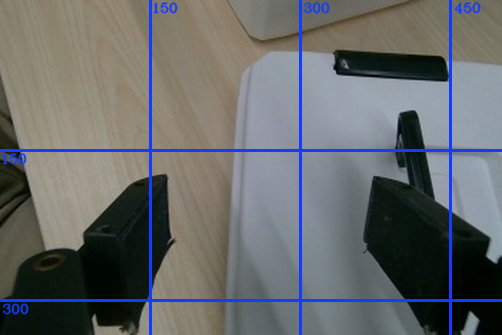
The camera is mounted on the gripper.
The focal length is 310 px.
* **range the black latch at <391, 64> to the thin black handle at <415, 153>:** 8.7 cm.
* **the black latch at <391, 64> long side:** 6.9 cm.
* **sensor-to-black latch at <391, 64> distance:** 18.7 cm.
